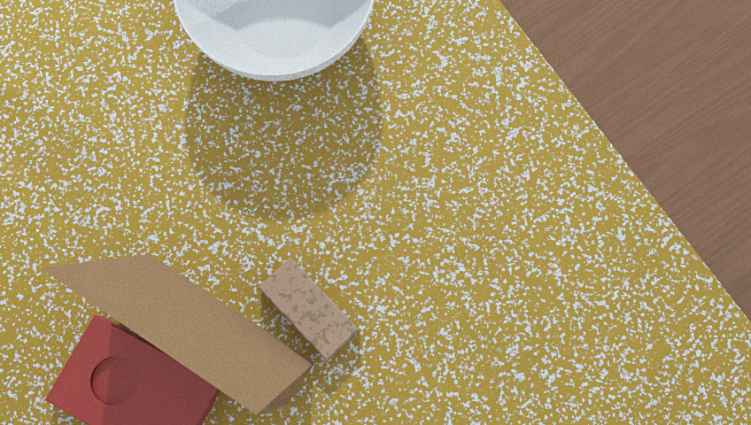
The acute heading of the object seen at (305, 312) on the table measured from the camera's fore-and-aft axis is 42 deg.
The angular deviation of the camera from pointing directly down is 12 deg.
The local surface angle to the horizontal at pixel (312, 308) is 0 deg.
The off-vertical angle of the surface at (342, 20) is 50 deg.
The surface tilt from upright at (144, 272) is 14 deg.
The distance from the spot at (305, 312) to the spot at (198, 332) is 7 centimeters.
